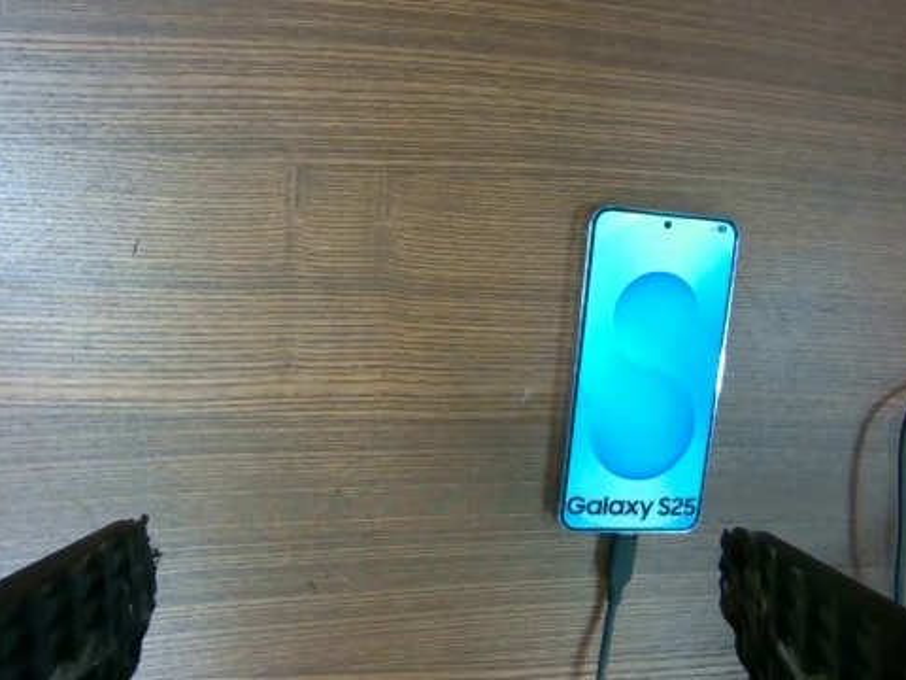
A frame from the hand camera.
Distance of the phone from the lens, in cm? Format: JSON

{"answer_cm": 26.6}

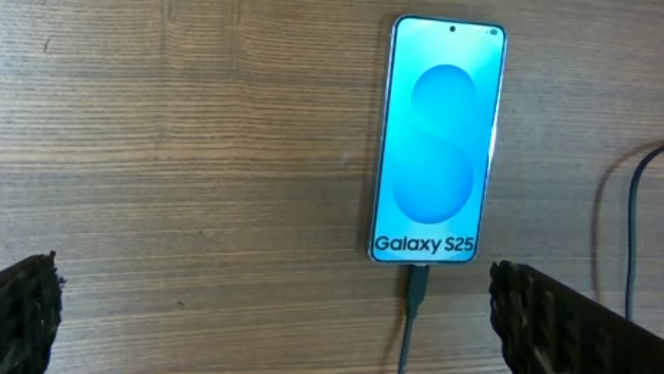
Distance of the phone from the lens, in cm? Format: JSON

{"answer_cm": 26.8}

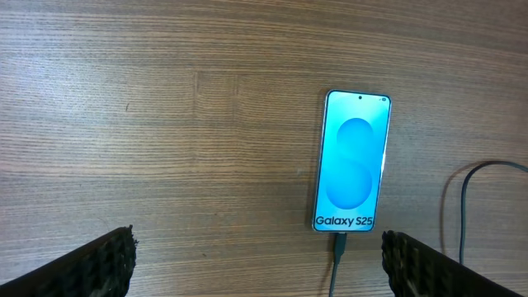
Distance of the phone from the lens, in cm? Format: JSON

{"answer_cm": 26.6}

